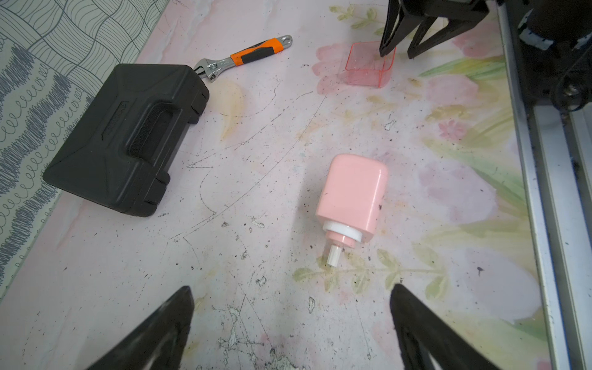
**Question:** Compared with the jaws, is the pink pencil sharpener on the left or the right?
**Answer:** Right.

**Question:** Tell me whether the jaws would still fall short of the pink pencil sharpener once pushed 5 cm along their axis.
**Answer:** Yes.

